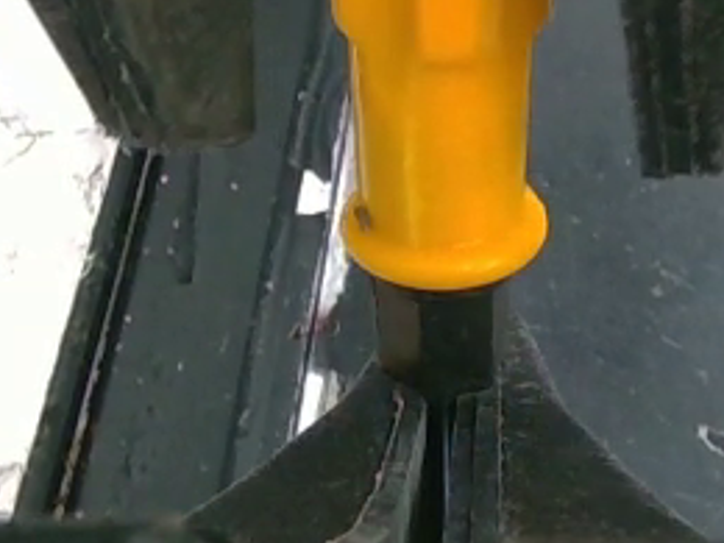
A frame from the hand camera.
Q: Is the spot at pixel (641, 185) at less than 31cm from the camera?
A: nope
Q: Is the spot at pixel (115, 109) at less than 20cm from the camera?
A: yep
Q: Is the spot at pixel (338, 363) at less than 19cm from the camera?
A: nope
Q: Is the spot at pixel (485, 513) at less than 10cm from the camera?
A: yep
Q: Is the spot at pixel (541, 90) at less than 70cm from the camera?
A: yep
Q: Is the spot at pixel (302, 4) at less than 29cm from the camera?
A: nope
